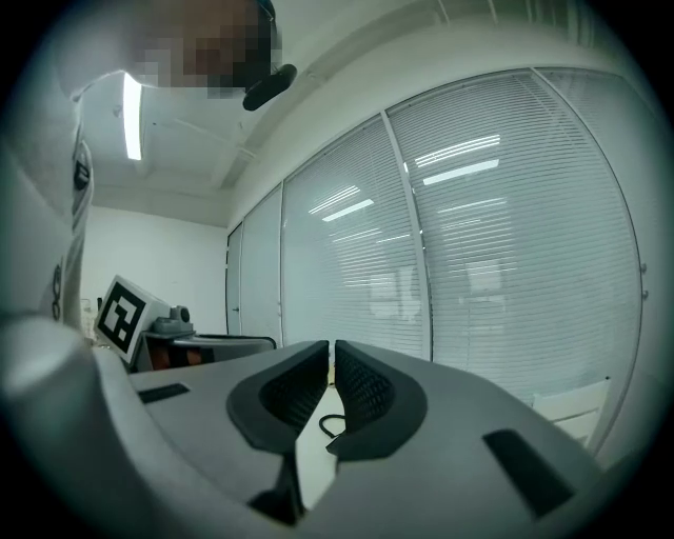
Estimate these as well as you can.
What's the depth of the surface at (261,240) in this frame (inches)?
about 65.6 in
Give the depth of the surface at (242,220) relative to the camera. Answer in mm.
about 2219 mm
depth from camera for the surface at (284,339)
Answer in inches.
about 48.7 in
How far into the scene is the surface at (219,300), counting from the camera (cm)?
about 256.8 cm
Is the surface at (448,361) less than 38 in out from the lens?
yes
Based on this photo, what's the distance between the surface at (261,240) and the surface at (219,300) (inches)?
about 74.6 in
